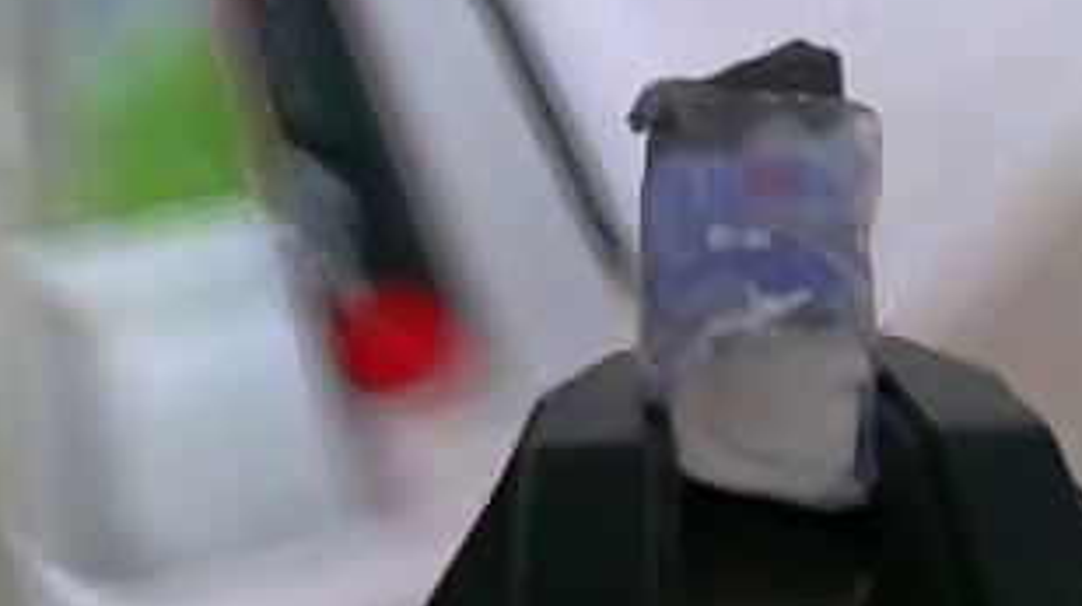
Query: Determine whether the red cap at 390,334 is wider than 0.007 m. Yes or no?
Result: Yes
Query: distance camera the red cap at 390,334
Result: Approx. 8 in
